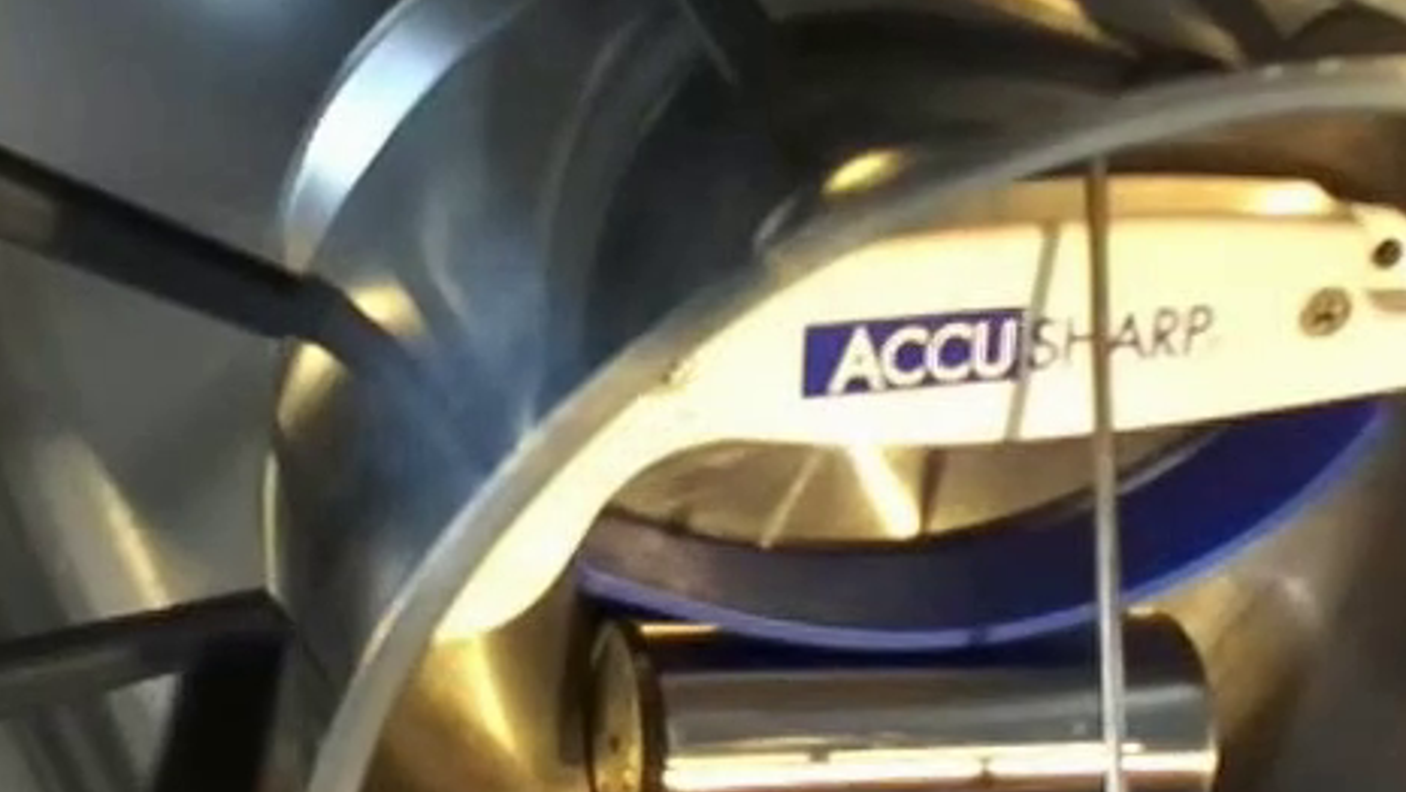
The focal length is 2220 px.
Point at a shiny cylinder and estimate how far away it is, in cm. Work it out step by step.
Pixel: (760, 748)
Opposite edges: (585, 739), (1214, 735)
Apparent size = √((1214 − 585)² + (739 − 735)²) = 629 px
True size ≈ 8.5 cm
Distance from the camera = focal length × true size / apparent size = 2220 × 8.5 / 629 = 30.0 cm
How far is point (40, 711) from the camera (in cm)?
30.9
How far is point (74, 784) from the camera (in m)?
0.344
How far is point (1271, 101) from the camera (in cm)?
17.3
